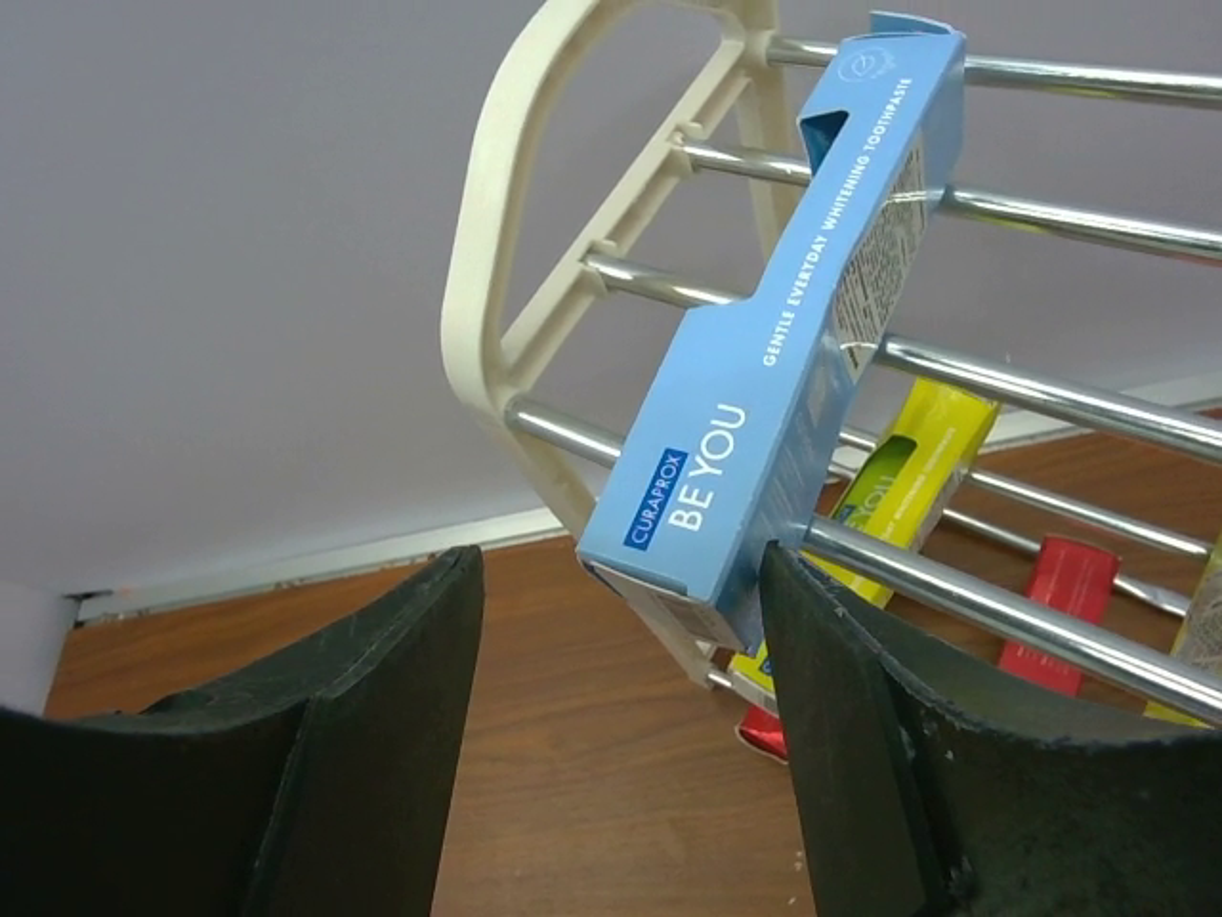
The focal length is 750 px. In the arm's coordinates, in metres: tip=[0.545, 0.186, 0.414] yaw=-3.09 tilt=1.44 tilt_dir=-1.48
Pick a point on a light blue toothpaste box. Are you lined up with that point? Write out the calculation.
Light blue toothpaste box: at (718, 476)
Where the gripper would land if lowered vertically: (619, 560)
Gap right in the picture ≈ 0.022 m
Gap up in the picture ≈ 0.014 m
Picture right, in the arm's axes = (cos(yaw), sin(yaw)) = (cos(-3.09), sin(-3.09)) = (-0.999, -0.052)
Picture up, in the arm's axes = (-sin(yaw), cos(yaw)) = (0.052, -0.999)
Move = gap right × picture right + gap up × picture up = 0.022 × (-0.999, -0.052) + 0.014 × (0.052, -0.999) = (-0.021, -0.015) m
Target = tip + move = (0.545, 0.186) + (-0.021, -0.015) = (0.524, 0.171) m
Length of the move = √((-0.021)² + (-0.015)²) = 0.026 m
Lined up (within 0.02 m)? 0.026 ≥ 0.02, so no
